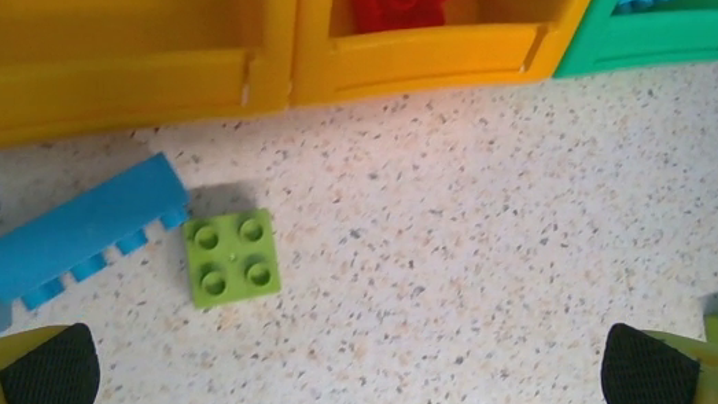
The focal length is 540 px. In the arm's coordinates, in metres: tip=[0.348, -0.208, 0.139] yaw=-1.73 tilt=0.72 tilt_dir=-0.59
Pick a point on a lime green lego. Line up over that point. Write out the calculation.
Lime green lego: pixel (231, 249)
Spot straight below the gripper: (249, 301)
Error right in the image ≈ -0.007 m
Error up in the image ≈ 0.019 m
Image right, in the arm's axes = (cos(yaw), sin(yaw)) = (cos(-1.73), sin(-1.73)) = (-0.159, -0.987)
Image up, in the arm's axes = (-sin(yaw), cos(yaw)) = (0.987, -0.159)
Move = error right · image right + error up · image up = -0.007 · (-0.159, -0.987) + 0.019 · (0.987, -0.159) = (0.020, 0.004) m
Target = tip + move = (0.348, -0.208) + (0.020, 0.004) = (0.368, -0.204) m
Length of the move = √(0.020² + 0.004²) = 0.02040 m
Lined up before moving (within 0.02 m)? 0.02040 ≥ 0.02, so no
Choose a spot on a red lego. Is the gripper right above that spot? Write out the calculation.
Red lego: pixel (385, 6)
Spot straight below the gripper: (249, 301)
Error right in the image ≈ 0.050 m
Error up in the image ≈ 0.117 m
Image right, in the arm's axes = (cos(yaw), sin(yaw)) = (cos(-1.73), sin(-1.73)) = (-0.159, -0.987)
Image up, in the arm's axes = (-sin(yaw), cos(yaw)) = (0.987, -0.159)
Move = error right · image right + error up · image up = 0.050 · (-0.159, -0.987) + 0.117 · (0.987, -0.159) = (0.108, -0.068) m
Target = tip + move = (0.348, -0.208) + (0.108, -0.068) = (0.456, -0.276) m
Length of the move = √(0.108² + (-0.068)²) = 0.128 m
Lined up (within 0.02 m)? 0.128 ≥ 0.02, so no
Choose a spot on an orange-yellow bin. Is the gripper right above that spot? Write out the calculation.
Orange-yellow bin: pixel (515, 17)
Spot straight below the gripper: (249, 301)
Error right in the image ≈ 0.112 m
Error up in the image ≈ 0.120 m
Image right, in the arm's axes = (cos(yaw), sin(yaw)) = (cos(-1.73), sin(-1.73)) = (-0.159, -0.987)
Image up, in the arm's axes = (-sin(yaw), cos(yaw)) = (0.987, -0.159)
Move = error right · image right + error up · image up = 0.112 · (-0.159, -0.987) + 0.120 · (0.987, -0.159) = (0.101, -0.130) m
Target = tip + move = (0.348, -0.208) + (0.101, -0.130) = (0.449, -0.338) m
Length of the move = √(0.101² + (-0.130)²) = 0.165 m
Lined up (within 0.02 m)? 0.165 ≥ 0.02, so no
